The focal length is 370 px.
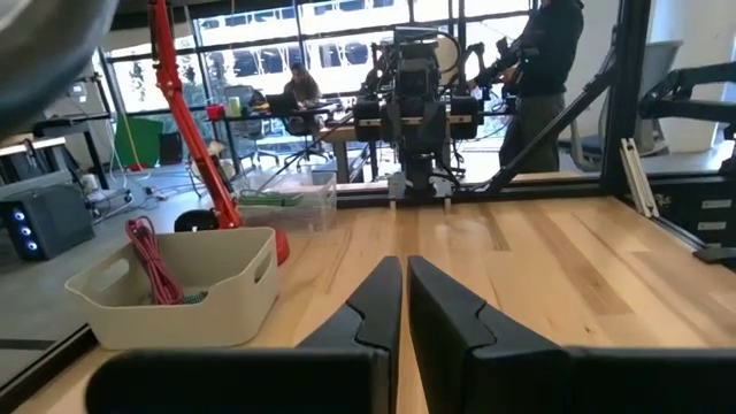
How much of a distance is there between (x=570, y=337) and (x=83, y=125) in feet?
14.459

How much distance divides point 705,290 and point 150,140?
221.81 inches

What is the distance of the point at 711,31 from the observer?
327.1 centimetres

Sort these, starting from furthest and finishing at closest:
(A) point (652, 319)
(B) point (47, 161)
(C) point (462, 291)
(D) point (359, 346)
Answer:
(B) point (47, 161) → (A) point (652, 319) → (C) point (462, 291) → (D) point (359, 346)

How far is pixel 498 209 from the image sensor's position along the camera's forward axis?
27.08 inches

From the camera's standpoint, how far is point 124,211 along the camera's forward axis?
3.692 m

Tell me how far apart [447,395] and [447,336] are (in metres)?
0.011

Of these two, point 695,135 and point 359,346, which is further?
point 695,135

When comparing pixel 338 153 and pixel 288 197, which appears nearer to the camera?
pixel 288 197

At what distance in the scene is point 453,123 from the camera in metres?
0.569

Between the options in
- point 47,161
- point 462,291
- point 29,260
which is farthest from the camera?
point 47,161

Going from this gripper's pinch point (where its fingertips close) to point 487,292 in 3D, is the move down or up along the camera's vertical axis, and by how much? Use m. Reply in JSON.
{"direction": "down", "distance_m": 0.078}

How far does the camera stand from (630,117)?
25.35 inches

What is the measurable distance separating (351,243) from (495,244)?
0.734 ft

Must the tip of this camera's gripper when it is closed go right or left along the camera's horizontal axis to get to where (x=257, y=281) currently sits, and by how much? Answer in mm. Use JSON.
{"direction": "left", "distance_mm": 133}

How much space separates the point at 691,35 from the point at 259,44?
4.484 meters

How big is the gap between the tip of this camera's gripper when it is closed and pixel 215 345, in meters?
0.348

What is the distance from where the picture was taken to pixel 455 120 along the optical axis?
56.7 cm

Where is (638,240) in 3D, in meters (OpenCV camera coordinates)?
(0.382, 0.043, 0.526)

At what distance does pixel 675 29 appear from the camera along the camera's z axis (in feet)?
11.567

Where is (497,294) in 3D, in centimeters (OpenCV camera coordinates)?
(14.8, 9.8, 43.4)

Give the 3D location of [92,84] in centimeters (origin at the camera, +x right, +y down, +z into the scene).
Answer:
(-266.6, -120.9, 353.2)

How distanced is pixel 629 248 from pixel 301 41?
15.085 feet

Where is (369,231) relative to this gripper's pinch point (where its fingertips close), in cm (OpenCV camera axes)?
(-1.2, 1.8, 54.0)

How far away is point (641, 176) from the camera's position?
24.93 inches

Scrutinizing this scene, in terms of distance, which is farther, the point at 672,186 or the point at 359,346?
the point at 672,186

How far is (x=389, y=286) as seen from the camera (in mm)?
83
